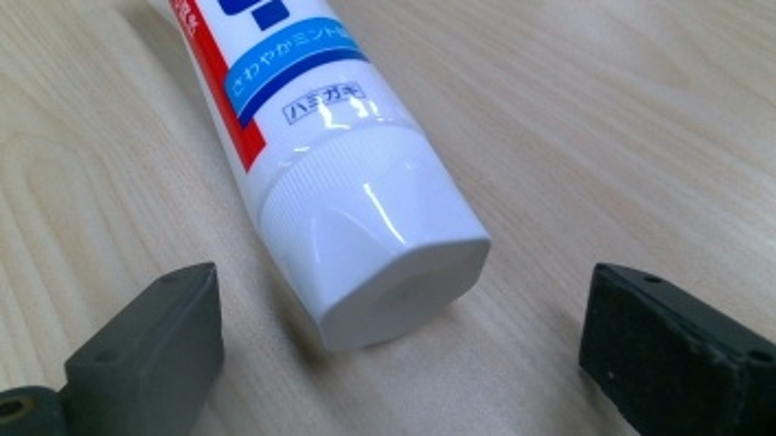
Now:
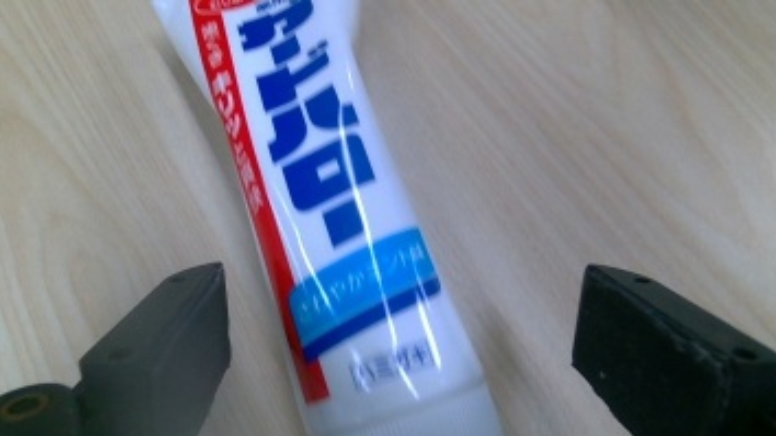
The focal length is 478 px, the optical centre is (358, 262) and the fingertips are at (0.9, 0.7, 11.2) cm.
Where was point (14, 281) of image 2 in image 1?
out of view
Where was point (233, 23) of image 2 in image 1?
out of view
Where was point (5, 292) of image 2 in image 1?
out of view
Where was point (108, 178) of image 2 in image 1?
[69, 101]
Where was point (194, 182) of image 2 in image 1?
[151, 98]
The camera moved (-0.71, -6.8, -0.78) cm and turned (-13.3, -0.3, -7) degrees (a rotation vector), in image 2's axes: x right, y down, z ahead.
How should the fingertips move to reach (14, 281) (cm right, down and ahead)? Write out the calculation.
Same point in image 1: out of view, so can't triangulate
Estimated depth ≈ 12.9 cm
Right of the camera = (x − centre x) × depth / focal length = (14 − 358) × 12.9 / 478 = -9.3 cm
Down from the camera = (y − centre y) × depth / focal length = (281 − 262) × 12.9 / 478 = 0.5 cm
From the fingertips = (right, down, depth) − fingertips = (-9.3, 0.5, 12.9) − (0.9, 0.7, 11.2) = (-10.2, -0.2, 1.7) cm
Between the fingers? no
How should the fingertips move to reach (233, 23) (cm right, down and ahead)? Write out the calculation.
Same point in image 1: out of view, so can't triangulate
Estimated depth ≈ 11.8 cm
Right of the camera = (x − centre x) × depth / focal length = (233 − 358) × 11.8 / 478 = -3.1 cm
Down from the camera = (y − centre y) × depth / focal length = (23 − 262) × 11.8 / 478 = -5.9 cm
From the fingertips = (right, down, depth) − fingertips = (-3.1, -5.9, 11.8) − (0.9, 0.7, 11.2) = (-4.0, -6.6, 0.6) cm
Between the fingers? no
